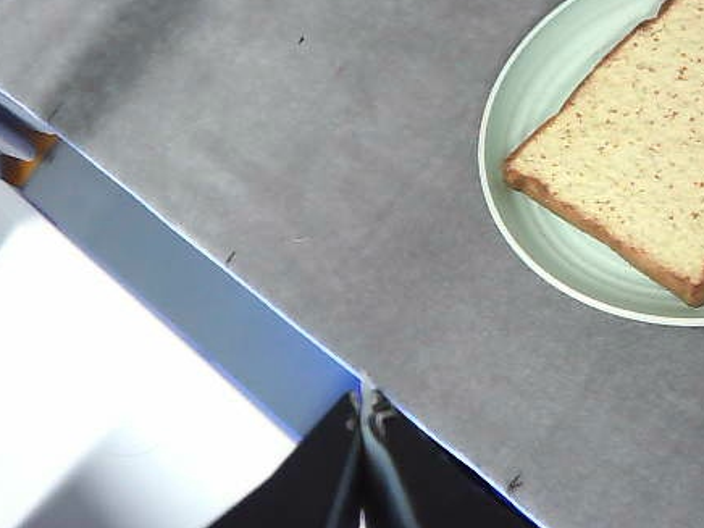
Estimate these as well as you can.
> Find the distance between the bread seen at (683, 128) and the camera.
346mm
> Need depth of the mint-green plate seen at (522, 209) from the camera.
377mm
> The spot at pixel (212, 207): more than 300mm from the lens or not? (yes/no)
Yes
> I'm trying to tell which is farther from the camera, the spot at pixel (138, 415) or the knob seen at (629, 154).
There isn't a knob in this view.
